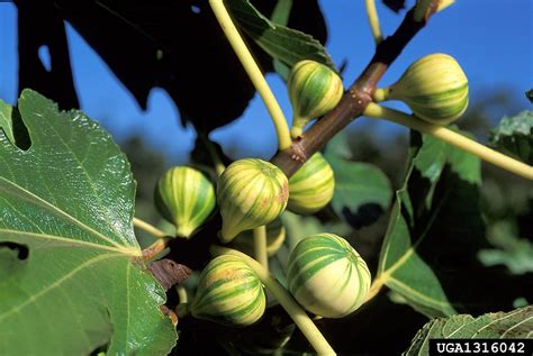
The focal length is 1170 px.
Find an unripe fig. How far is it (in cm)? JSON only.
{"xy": [431, 89], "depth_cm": 58.2}
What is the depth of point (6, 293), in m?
0.47
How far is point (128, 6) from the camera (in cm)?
67.8
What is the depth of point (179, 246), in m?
0.57
